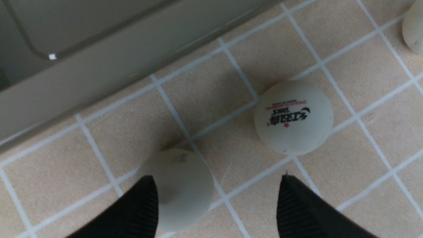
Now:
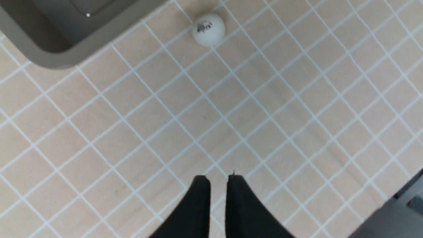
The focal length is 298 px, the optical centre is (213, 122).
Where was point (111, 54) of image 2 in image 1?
[73, 142]
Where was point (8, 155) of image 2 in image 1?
out of view
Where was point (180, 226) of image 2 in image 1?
on the gripper
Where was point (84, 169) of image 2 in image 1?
out of view
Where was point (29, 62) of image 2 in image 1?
out of view
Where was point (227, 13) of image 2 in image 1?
[329, 85]
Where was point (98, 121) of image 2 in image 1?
out of view
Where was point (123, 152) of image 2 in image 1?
out of view
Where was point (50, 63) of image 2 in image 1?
out of view
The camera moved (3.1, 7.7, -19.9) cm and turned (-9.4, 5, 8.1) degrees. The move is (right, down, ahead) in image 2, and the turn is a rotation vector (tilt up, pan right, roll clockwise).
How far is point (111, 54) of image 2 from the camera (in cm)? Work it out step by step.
Same point in image 1: (73, 142)
Lens distortion: small
Corrected for the turn = (73, 142) rotated by (9.4, -5, -8.1) degrees = (41, 115)
Shift in x = 41 − 111 = -70 px
Pixels from centre = 41 − 213 = -172 px
Depth = (focal length × move right − pixels from centre × move ahead) ÷ shift = (298 × 3.1 − (-172) × (-19.9)) ÷ (-70) = (923.8 − 3422.8) ÷ (-70) = -2499 ÷ (-70) = 35.7 cm
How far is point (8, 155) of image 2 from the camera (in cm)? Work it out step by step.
Same point in image 1: out of view, so can't triangulate
Depth ≈ 33.1 cm
